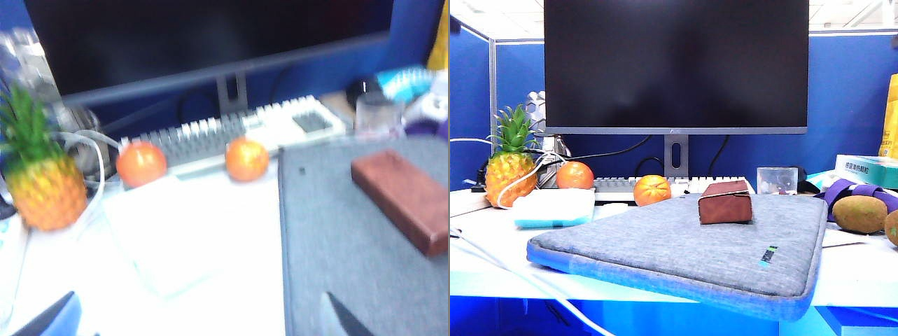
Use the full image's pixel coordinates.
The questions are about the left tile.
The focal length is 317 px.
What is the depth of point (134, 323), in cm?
34.7
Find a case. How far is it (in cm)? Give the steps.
Location: (401, 199)
Endpoints: (388, 217), (430, 177)
Size in pixels = sqrt((430 - 388)**2 + (217 - 177)**2) = 58 px
Physical size ~ 7.1 cm
Depth = focal length * physical size / size in pixels = 317 * 7.1 / 58 = 38.8 cm
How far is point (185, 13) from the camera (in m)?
0.492
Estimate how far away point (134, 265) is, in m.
0.400
